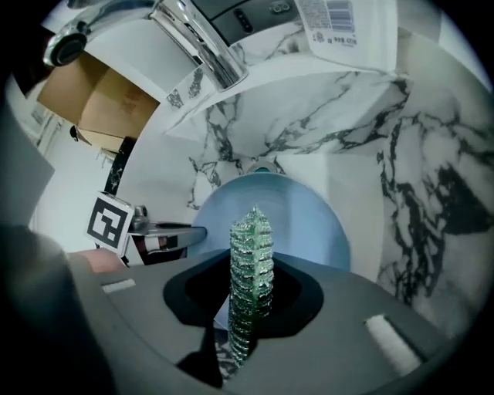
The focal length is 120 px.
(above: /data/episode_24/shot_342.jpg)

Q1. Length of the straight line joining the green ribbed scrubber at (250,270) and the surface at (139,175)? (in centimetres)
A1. 26.4 cm

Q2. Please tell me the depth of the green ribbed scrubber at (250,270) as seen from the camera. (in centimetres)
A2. 6.8 cm

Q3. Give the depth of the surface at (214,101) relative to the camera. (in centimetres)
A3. 12.0 cm

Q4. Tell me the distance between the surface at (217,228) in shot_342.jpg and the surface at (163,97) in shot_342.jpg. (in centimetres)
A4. 31.0 cm

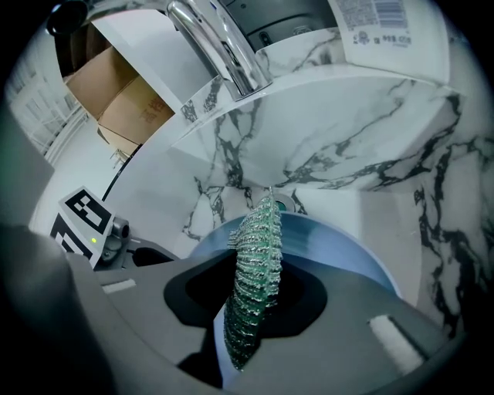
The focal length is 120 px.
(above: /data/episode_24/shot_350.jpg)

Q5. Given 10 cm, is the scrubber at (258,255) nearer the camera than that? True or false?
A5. true

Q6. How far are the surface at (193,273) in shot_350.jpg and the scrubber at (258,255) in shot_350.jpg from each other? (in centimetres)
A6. 4.5 cm

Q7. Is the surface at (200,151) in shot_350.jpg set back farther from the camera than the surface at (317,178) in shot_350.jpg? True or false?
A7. true

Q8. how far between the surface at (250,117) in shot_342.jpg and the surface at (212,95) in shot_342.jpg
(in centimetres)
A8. 6.6 cm

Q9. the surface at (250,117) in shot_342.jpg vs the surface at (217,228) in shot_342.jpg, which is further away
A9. the surface at (217,228) in shot_342.jpg

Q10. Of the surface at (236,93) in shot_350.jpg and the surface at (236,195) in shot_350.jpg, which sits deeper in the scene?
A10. the surface at (236,195) in shot_350.jpg

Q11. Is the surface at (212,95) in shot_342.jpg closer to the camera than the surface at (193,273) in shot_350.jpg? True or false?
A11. false

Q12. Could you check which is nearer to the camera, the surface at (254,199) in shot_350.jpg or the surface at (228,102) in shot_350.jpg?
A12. the surface at (228,102) in shot_350.jpg

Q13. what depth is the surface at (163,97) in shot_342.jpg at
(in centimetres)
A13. 18.1 cm

